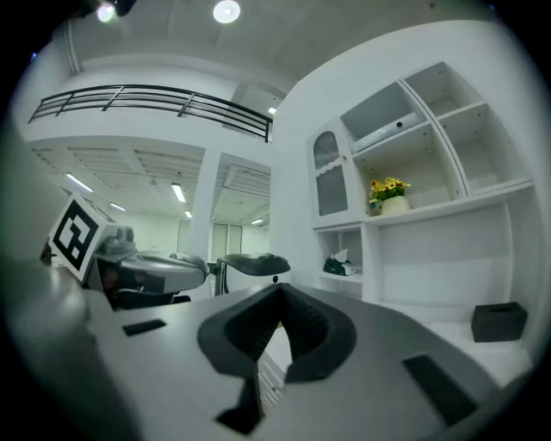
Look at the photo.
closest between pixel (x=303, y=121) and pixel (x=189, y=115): pixel (x=303, y=121)
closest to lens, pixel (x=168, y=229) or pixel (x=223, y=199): pixel (x=223, y=199)
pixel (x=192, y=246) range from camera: 4.1 ft
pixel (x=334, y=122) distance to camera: 2.1 ft
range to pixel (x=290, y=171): 5.0 ft
